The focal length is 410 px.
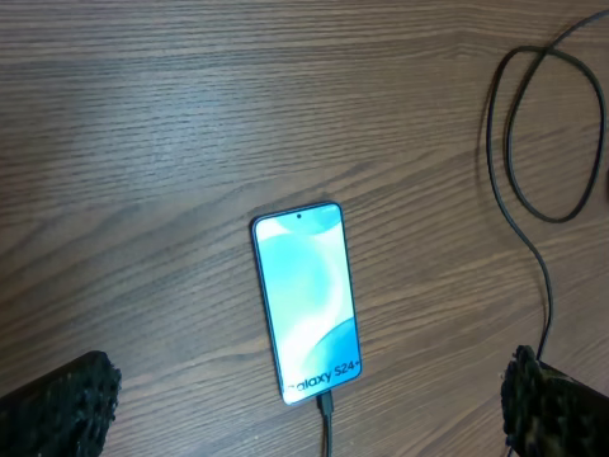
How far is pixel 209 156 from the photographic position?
0.29 meters

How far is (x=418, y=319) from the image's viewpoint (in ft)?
1.29

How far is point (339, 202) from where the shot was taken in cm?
33.9

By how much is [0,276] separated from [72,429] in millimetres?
214

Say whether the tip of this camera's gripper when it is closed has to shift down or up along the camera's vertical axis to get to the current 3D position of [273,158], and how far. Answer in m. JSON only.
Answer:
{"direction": "up", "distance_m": 0.087}

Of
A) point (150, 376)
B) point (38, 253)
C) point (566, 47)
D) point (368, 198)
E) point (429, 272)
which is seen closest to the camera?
point (38, 253)

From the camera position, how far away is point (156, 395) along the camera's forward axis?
297mm

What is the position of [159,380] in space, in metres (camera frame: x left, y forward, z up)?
(0.104, 0.297, -0.109)

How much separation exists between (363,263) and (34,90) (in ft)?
0.86

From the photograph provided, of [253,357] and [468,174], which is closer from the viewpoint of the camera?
[253,357]

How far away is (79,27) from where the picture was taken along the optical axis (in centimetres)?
24.8

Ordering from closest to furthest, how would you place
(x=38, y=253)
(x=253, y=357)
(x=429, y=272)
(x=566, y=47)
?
(x=38, y=253) → (x=253, y=357) → (x=429, y=272) → (x=566, y=47)

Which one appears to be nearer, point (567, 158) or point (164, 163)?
point (164, 163)

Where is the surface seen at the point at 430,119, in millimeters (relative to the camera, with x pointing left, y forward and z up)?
(-114, 368, 97)

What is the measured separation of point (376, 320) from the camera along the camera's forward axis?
0.37 meters

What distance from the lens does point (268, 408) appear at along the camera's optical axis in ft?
1.11

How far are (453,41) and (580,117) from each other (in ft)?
0.68

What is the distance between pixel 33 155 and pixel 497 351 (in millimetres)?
463

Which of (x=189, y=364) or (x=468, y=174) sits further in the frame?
(x=468, y=174)

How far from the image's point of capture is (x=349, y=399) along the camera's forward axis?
37.1cm

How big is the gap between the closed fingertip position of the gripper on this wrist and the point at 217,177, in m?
0.22

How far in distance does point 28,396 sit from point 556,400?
0.10 meters

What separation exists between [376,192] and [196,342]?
0.19 metres

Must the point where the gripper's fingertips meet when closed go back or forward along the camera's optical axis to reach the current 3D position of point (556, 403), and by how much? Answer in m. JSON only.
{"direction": "back", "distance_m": 0.017}

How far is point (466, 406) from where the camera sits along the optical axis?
1.446 ft

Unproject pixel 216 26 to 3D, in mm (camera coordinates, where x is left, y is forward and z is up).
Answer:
(60, 281, 137)

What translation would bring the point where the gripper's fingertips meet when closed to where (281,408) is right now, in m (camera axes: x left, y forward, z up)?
(0.021, 0.247, -0.115)
